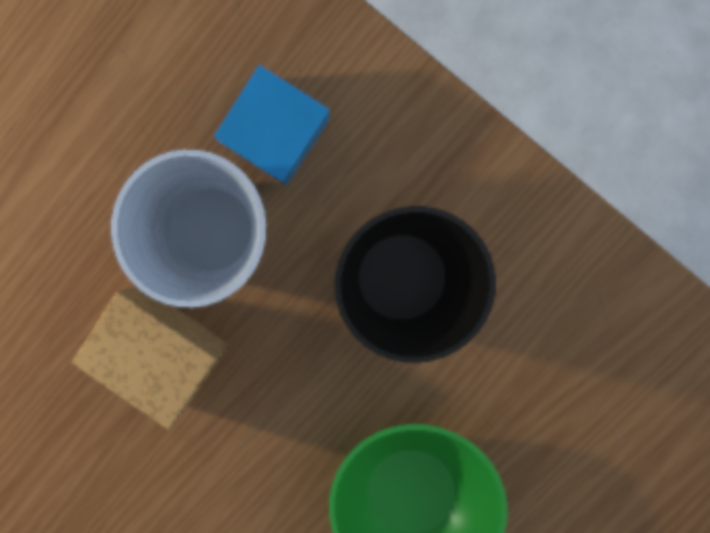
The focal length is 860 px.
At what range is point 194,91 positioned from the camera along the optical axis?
0.509 meters

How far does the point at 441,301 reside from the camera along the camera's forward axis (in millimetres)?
507

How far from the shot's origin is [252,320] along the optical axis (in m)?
0.515

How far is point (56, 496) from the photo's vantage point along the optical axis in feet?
1.690

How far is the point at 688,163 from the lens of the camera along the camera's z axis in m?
1.371

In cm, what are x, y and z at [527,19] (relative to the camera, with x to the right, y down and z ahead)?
(24.2, -36.0, 135.5)

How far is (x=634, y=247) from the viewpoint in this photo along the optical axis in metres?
0.521

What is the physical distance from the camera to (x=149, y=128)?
0.509 m

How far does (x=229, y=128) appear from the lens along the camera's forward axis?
0.466 meters

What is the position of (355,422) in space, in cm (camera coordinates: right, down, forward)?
(-0.2, 9.4, 52.0)
